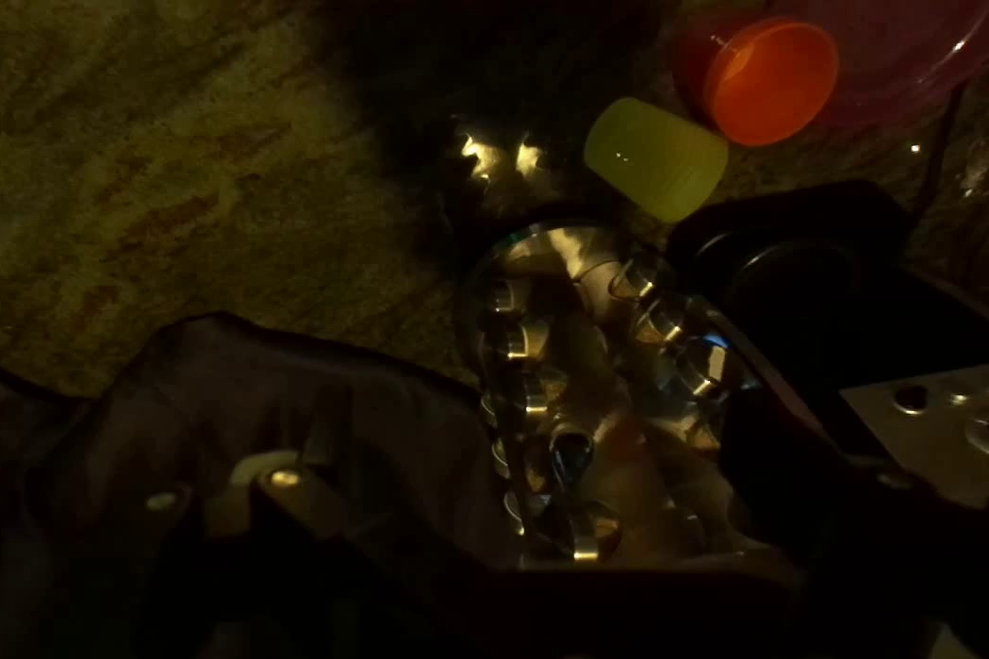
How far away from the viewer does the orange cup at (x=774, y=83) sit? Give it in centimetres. 44.8cm
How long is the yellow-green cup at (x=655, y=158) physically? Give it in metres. 0.102m
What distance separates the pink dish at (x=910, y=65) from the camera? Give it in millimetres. 526mm
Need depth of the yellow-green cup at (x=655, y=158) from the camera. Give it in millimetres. 517mm
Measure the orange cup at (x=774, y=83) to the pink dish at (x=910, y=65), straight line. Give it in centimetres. 17.0cm
